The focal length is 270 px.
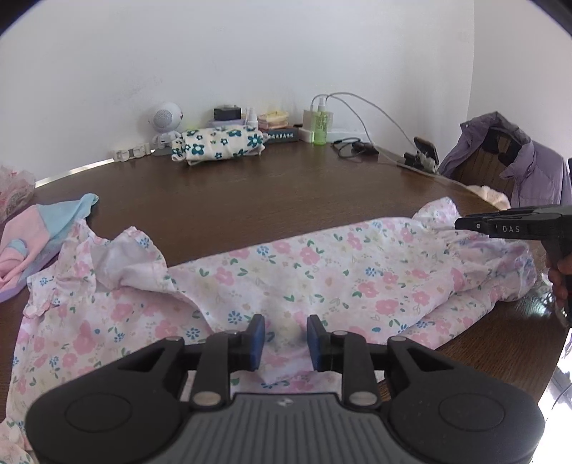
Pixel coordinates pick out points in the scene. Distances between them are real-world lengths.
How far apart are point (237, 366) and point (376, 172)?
0.48 metres

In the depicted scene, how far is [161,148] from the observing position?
56.4 cm

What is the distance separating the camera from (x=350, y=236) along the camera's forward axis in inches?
9.09

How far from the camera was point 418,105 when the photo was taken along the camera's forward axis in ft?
2.71

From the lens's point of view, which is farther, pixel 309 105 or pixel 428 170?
pixel 309 105

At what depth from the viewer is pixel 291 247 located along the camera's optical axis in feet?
0.70

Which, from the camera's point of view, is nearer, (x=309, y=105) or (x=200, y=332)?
(x=200, y=332)

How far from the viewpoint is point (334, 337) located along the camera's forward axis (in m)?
0.10

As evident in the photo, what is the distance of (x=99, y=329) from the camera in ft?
0.51

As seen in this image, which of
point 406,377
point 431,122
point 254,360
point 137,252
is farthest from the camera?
point 431,122

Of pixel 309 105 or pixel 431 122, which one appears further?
pixel 431 122

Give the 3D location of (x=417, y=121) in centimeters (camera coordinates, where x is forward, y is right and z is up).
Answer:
(87.0, 52.9, 55.0)

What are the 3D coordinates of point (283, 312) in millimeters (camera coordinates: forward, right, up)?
(173, -2, -36)

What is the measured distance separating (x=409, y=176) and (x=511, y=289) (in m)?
0.35

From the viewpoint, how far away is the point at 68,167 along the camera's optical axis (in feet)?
1.65

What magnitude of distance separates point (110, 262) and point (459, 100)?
139.1 cm

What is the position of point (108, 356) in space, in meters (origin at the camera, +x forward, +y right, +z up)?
(0.142, -0.121, -0.067)

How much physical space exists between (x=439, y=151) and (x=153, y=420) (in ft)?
4.33

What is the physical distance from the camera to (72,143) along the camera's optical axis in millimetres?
479

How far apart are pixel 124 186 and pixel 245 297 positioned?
0.37 m

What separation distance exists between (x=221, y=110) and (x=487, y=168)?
863mm

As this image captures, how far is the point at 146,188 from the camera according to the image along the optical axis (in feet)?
1.26

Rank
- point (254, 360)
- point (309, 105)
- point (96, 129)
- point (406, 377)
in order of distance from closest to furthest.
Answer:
1. point (406, 377)
2. point (254, 360)
3. point (96, 129)
4. point (309, 105)
